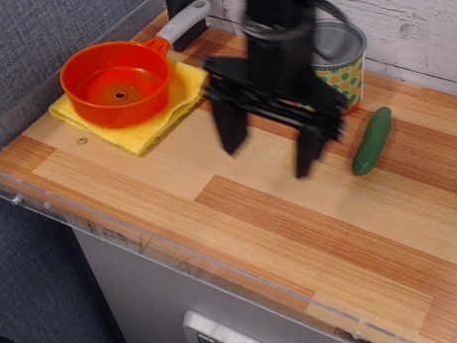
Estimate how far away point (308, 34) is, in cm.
37.5
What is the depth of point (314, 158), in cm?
39.4
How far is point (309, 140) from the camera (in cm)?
38.4
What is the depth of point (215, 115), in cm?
40.5
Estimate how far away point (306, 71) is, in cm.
39.1
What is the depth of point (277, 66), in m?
0.360
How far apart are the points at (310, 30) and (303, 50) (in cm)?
1.3
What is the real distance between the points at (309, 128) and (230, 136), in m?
0.066
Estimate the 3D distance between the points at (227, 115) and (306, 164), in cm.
6.1
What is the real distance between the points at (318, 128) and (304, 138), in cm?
1.4
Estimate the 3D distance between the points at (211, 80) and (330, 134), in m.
0.088
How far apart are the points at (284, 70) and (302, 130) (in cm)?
4.2
